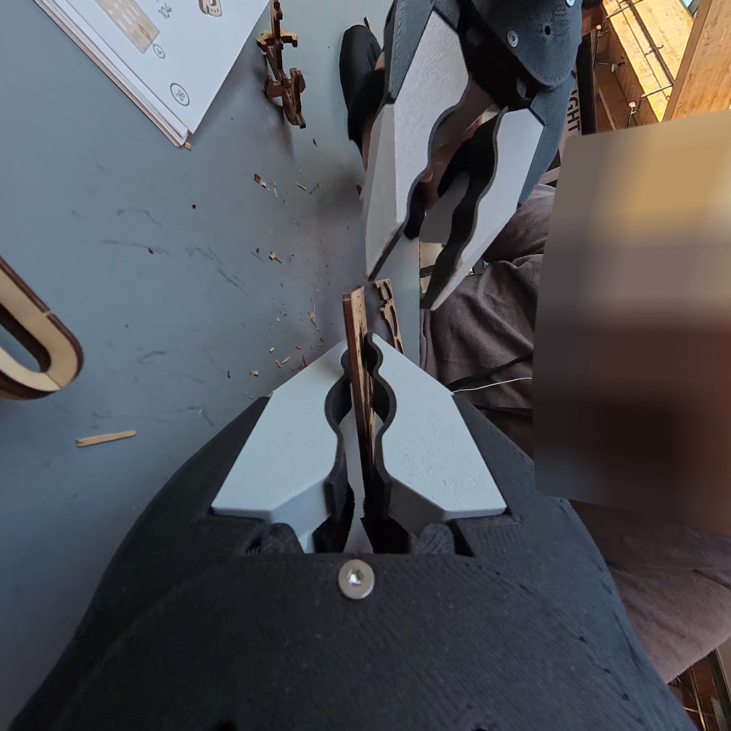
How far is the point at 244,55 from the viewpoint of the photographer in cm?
14.8

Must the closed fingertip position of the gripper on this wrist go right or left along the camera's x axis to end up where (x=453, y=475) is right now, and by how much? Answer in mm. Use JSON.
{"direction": "right", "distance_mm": 21}

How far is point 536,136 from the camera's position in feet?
0.474

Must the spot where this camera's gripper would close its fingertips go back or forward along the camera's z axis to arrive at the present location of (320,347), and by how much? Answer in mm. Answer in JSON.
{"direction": "forward", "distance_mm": 22}

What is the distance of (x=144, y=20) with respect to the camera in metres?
0.100

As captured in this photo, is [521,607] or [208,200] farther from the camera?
[208,200]

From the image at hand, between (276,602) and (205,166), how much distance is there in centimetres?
14.4

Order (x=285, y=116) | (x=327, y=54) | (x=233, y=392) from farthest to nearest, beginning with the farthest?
(x=327, y=54), (x=285, y=116), (x=233, y=392)

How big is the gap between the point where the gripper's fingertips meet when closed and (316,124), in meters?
0.156

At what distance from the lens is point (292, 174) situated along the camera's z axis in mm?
172

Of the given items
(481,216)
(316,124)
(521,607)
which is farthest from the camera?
(316,124)

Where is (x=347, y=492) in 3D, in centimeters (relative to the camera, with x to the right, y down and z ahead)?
(-1.0, 7.5, 18.1)

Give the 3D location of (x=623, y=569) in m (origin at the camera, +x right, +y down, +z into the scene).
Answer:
(0.223, 0.176, 0.265)

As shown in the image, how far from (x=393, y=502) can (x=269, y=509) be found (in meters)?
0.027

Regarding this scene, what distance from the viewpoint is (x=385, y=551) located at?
0.108 meters

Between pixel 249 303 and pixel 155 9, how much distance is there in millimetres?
99

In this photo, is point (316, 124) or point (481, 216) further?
point (316, 124)

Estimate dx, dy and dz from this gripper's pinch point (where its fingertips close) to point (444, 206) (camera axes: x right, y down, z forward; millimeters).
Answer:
(45, -75, 19)

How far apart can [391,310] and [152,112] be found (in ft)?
0.644

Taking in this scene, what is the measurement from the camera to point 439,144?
17.1cm

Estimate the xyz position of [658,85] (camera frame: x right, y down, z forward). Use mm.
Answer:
(4064, -3879, 4254)

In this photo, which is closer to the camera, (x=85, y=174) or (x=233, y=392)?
(x=85, y=174)

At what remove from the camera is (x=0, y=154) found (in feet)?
0.229

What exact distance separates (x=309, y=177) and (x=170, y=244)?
115mm

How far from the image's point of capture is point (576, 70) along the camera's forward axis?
1.941 ft

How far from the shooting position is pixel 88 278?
82mm

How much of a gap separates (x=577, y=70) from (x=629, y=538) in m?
0.813
